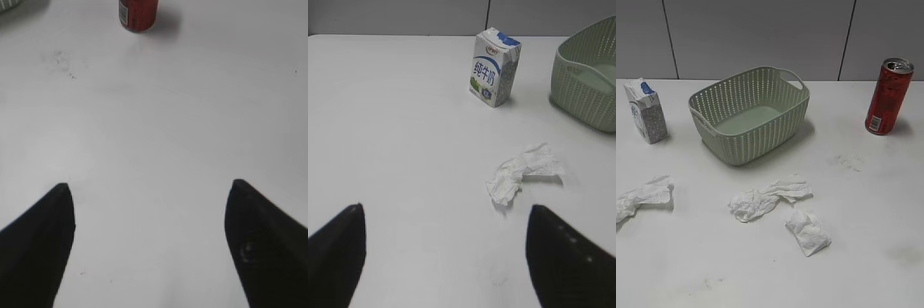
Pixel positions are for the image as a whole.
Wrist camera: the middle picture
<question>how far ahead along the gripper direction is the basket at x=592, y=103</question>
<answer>About 35.7 cm along the axis.</answer>
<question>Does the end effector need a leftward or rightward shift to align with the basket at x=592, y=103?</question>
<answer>Pretty sure it's right.</answer>
